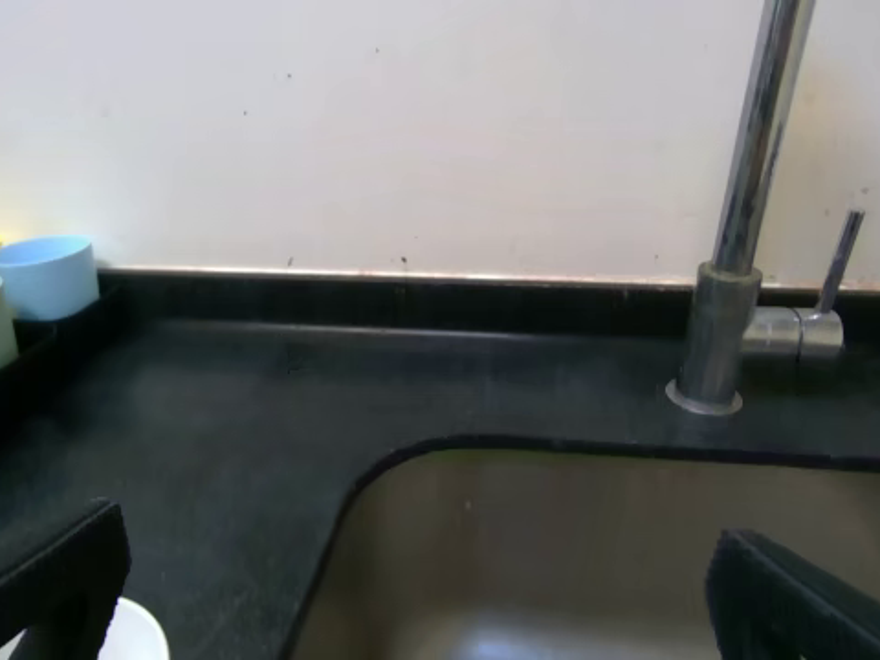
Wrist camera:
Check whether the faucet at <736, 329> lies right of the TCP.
yes

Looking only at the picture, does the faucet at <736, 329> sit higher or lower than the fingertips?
higher

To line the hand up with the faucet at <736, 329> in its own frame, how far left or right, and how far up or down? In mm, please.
198 millimetres right; 103 millimetres down

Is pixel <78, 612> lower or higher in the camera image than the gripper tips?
lower

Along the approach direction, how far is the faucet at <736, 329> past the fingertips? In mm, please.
around 269 millimetres

